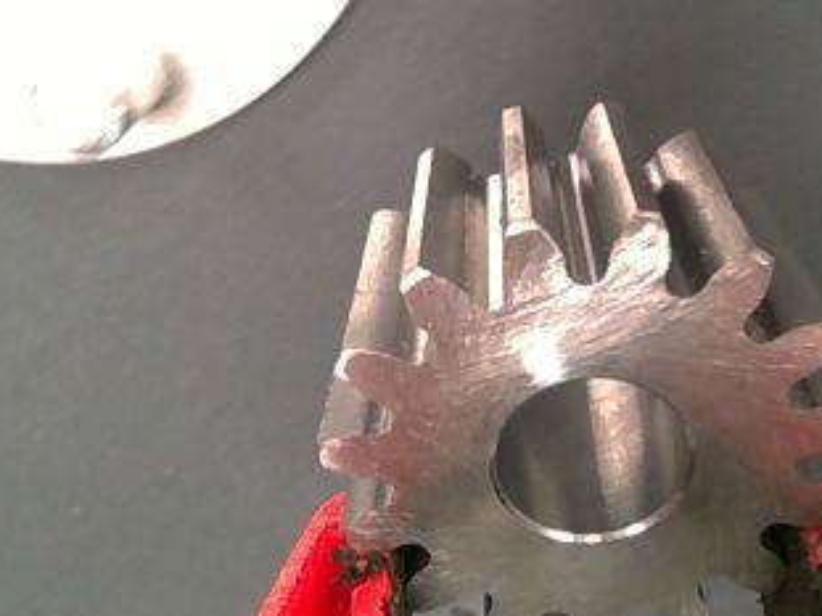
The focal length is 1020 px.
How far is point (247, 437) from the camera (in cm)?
21.1
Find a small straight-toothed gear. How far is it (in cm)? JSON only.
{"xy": [508, 352], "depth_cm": 7.3}
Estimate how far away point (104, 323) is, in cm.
19.9
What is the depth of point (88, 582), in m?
0.232
